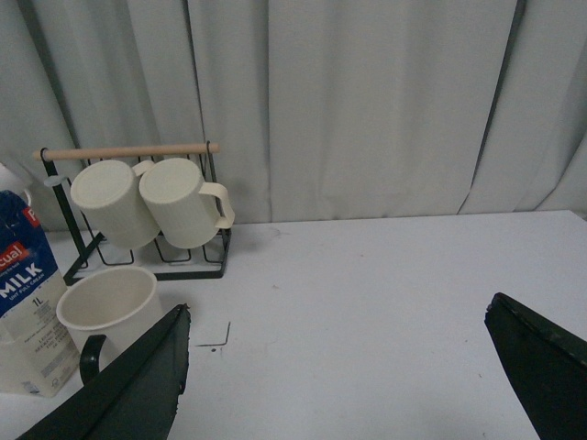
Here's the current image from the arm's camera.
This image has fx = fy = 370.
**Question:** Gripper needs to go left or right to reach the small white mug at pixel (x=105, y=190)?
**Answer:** Left!

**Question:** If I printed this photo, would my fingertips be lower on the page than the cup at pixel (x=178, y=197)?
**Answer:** Yes.

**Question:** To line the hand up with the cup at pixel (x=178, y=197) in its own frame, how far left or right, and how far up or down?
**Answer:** The in-plane displacement from the gripper axis to the cup at pixel (x=178, y=197) amounts to 14.1 cm to the left and 11.2 cm down.

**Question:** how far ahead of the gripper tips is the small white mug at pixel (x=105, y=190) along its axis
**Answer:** Around 30.8 cm forward.

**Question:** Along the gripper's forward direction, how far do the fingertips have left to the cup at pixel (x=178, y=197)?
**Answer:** That'd be 29.9 cm.

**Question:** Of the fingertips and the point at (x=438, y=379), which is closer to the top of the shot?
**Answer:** The fingertips are closer to the top edge than the point at (x=438, y=379).

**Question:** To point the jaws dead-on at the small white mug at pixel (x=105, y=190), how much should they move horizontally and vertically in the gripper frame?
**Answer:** Move 22.8 cm to the left and 10.7 cm down.

